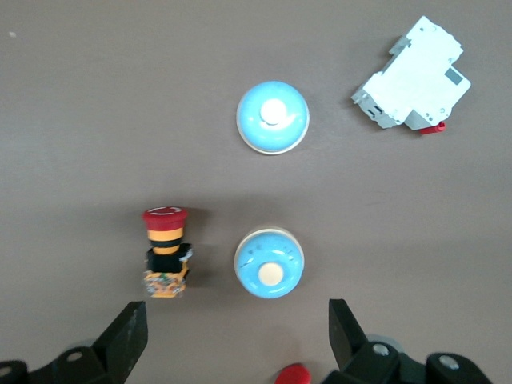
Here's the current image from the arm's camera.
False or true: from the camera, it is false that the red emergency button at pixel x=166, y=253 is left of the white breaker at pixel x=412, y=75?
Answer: False.
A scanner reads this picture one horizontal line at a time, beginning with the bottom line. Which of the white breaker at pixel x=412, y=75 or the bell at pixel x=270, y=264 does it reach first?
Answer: The bell.
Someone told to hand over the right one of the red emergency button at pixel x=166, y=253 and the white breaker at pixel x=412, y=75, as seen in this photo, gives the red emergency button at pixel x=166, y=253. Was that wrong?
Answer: Yes.
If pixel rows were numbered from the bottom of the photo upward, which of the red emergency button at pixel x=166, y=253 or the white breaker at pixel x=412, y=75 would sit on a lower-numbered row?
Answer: The red emergency button.
